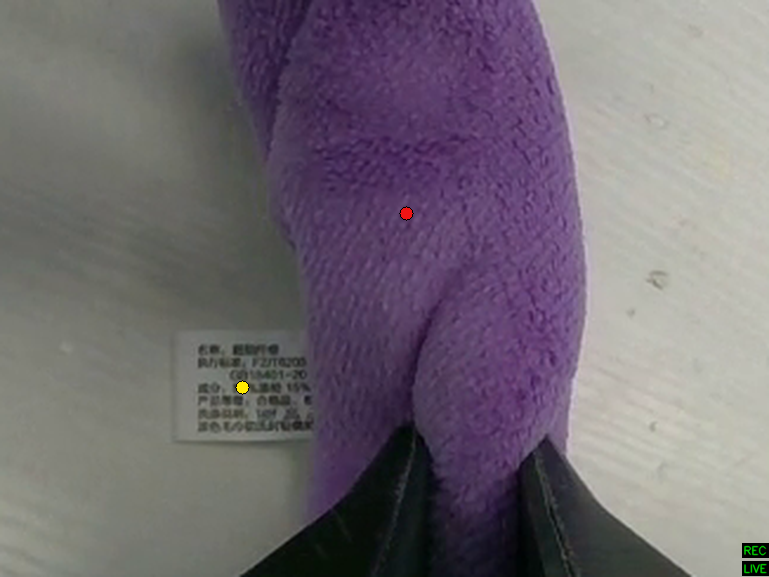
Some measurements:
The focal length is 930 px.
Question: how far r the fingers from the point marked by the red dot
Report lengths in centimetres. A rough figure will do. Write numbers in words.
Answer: Four centimetres

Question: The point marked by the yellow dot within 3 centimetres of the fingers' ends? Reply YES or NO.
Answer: NO

